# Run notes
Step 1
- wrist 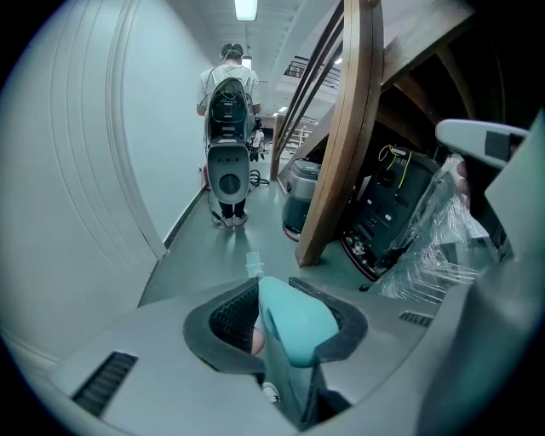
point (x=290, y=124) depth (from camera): 152 centimetres
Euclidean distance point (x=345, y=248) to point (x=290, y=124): 172 centimetres
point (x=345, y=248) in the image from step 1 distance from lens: 123 centimetres
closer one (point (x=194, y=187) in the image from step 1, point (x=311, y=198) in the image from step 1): Point (x=311, y=198) in the image from step 1
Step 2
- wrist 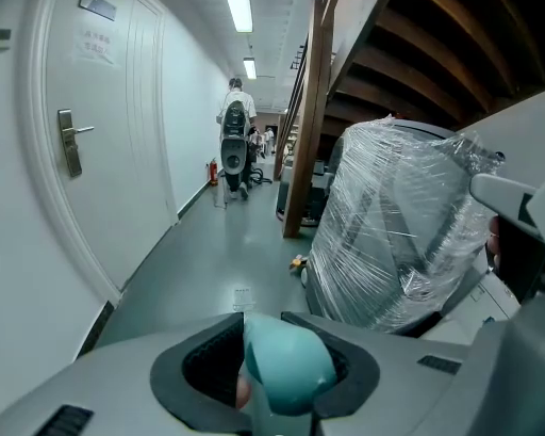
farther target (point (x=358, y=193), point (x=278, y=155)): Point (x=278, y=155)
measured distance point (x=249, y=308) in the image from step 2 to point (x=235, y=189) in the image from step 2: 186 centimetres
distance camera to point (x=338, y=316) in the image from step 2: 66 centimetres
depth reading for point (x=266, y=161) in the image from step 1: 380 centimetres
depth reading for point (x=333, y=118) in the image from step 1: 55 centimetres
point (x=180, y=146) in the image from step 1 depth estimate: 112 centimetres
